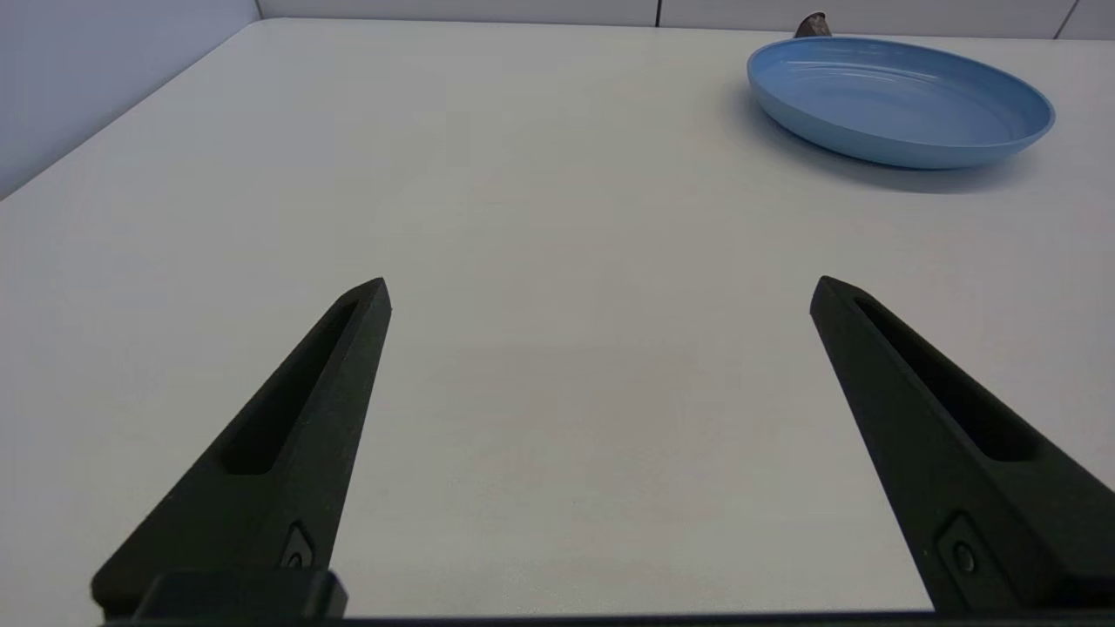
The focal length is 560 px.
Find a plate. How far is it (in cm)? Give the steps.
Location: (897, 152)
Edges: (748, 58), (1030, 145)
Size in pixels = sqrt((1030 - 748)^2 + (145 - 58)^2) = 295 px
Physical size ≈ 18.8 cm
Distance from the camera = focal length * physical size / size in pixels = 560 * 18.8 / 295 = 35.7 cm
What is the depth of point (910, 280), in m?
0.268
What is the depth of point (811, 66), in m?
0.452
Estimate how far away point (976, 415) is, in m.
0.083
